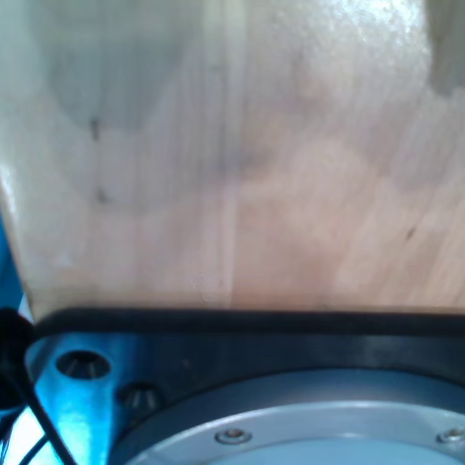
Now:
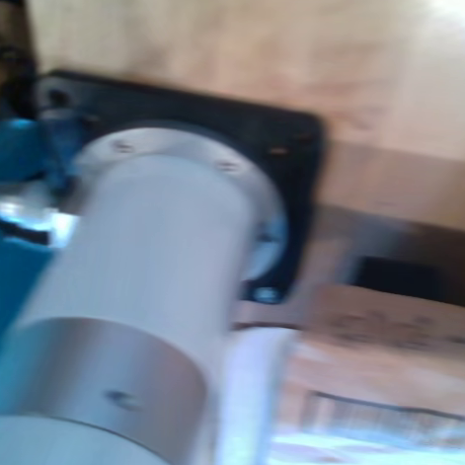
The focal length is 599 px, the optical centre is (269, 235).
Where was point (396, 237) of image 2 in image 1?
out of view
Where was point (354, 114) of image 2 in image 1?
out of view
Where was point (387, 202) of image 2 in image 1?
out of view
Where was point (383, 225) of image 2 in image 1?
out of view
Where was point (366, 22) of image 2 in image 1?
out of view
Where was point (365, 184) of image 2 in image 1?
out of view
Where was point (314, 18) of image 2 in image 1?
out of view
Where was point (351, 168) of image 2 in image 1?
out of view
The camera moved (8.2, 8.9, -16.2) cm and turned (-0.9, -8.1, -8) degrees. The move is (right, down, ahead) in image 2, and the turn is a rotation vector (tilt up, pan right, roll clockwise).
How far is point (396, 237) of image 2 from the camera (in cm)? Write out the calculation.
Match in image 1: out of view, so can't triangulate
Depth by eye ≈ 34.3 cm
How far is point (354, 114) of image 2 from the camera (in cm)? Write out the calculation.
Match in image 1: out of view, so can't triangulate
Depth by eye ≈ 28.8 cm
